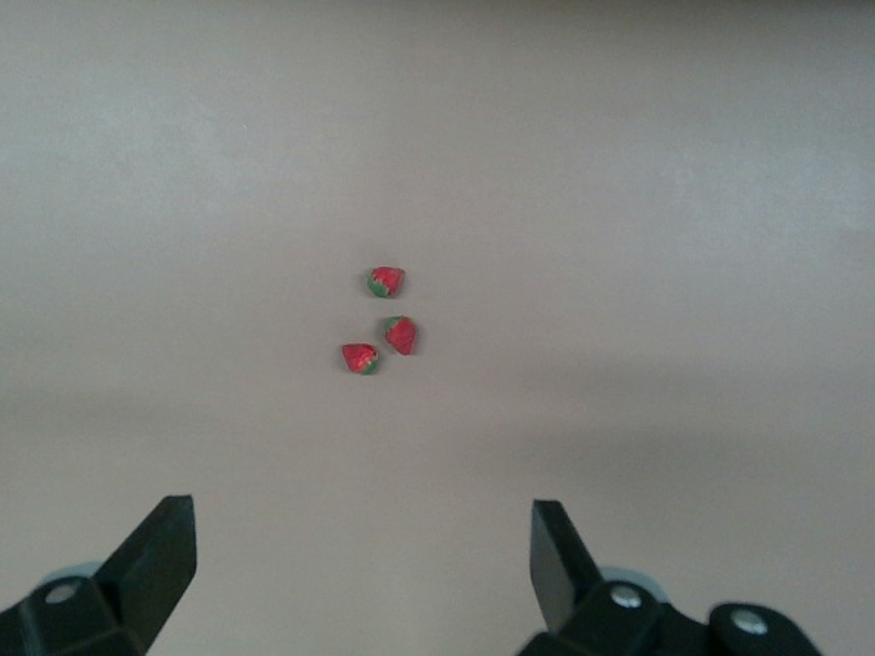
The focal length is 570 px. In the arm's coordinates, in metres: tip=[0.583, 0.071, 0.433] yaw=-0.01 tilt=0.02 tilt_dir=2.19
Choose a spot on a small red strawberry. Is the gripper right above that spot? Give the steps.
Small red strawberry: pixel (397, 330)
Spot straight below the gripper: (397, 321)
Offset right in the image ≈ 0.000 m
Offset up in the image ≈ -0.010 m
Image right, in the arm's axes = (cos(yaw), sin(yaw)) = (cos(-0.01), sin(-0.01)) = (1.000, -0.010)
Image up, in the arm's axes = (-sin(yaw), cos(yaw)) = (0.010, 1.000)
Move = offset right × image right + offset up × image up = 0.000 × (1.000, -0.010) + (-0.010) × (0.010, 1.000) = (0.000, -0.010) m
Goal = tip + move = (0.583, 0.071) + (0.000, -0.010) = (0.583, 0.061) m
Length of the move = √(0.000² + (-0.010)²) = 0.010 m
Lined up (within 0.02 m)? 0.010 < 0.02, so yes
